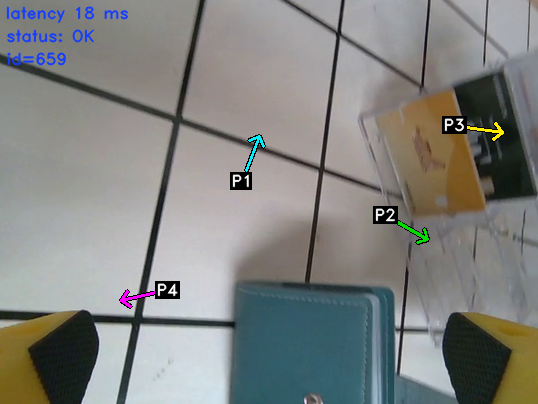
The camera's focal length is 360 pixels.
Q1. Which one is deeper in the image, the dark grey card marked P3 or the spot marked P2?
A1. the spot marked P2

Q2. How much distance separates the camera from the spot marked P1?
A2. 211 millimeters

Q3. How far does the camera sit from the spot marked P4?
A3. 164 millimeters

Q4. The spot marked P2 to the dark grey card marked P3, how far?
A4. 101 millimeters

